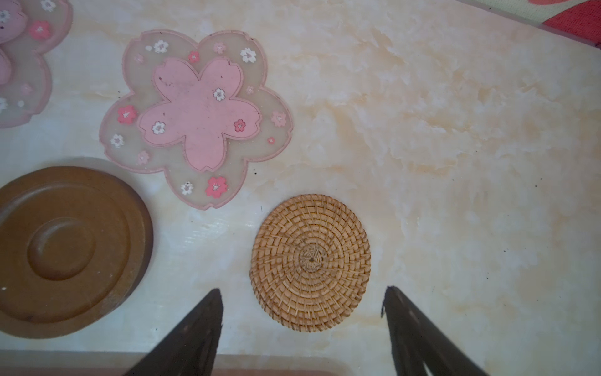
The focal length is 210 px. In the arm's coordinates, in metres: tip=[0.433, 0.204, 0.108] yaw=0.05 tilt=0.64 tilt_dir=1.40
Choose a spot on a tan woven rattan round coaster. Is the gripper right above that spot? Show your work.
Tan woven rattan round coaster: at (310, 263)
Where the gripper would land: (284, 259)
Gap right in the image ≈ 0.023 m
Gap up in the image ≈ -0.003 m
Image right, in the arm's axes = (cos(yaw), sin(yaw)) = (cos(0.05), sin(0.05)) = (0.999, 0.050)
Image up, in the arm's axes = (-sin(yaw), cos(yaw)) = (-0.050, 0.999)
Move = gap right × image right + gap up × image up = 0.023 × (0.999, 0.050) + (-0.003) × (-0.050, 0.999) = (0.023, -0.002) m
Goal = tip + move = (0.433, 0.204) + (0.023, -0.002) = (0.456, 0.202) m
Distance to move = √(0.023² + (-0.002)²) = 0.023 m
Lined up (within 0.02 m)? 0.023 ≥ 0.02, so no
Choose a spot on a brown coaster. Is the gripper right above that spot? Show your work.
Brown coaster: at (76, 225)
Where the gripper would land: (284, 259)
Gap right in the image ≈ -0.153 m
Gap up in the image ≈ 0.030 m
Image right, in the arm's axes = (cos(yaw), sin(yaw)) = (cos(0.05), sin(0.05)) = (0.999, 0.050)
Image up, in the arm's axes = (-sin(yaw), cos(yaw)) = (-0.050, 0.999)
Move = gap right × image right + gap up × image up = -0.153 × (0.999, 0.050) + 0.030 × (-0.050, 0.999) = (-0.154, 0.022) m
Goal = tip + move = (0.433, 0.204) + (-0.154, 0.022) = (0.279, 0.226) m
Distance to move = √((-0.154)² + 0.022²) = 0.156 m
Lined up (within 0.02 m)? 0.156 ≥ 0.02, so no
